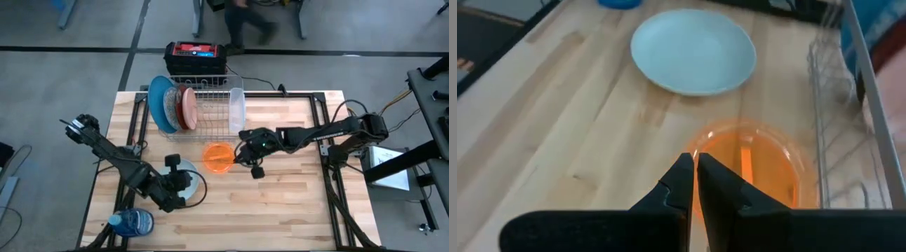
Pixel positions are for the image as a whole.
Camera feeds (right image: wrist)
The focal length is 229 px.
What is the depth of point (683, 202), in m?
0.062
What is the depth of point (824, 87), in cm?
35.4
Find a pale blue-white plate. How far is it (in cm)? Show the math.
Pixel: (693, 51)
Edge pixels: (631, 52), (755, 52)
Size in pixels = 755 - 631 = 124 px
Real size ≈ 19.4 cm
Distance from the camera = focal length × real size / size in pixels = 229 × 19.4 / 124 = 35.8 cm
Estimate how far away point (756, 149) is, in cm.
28.8
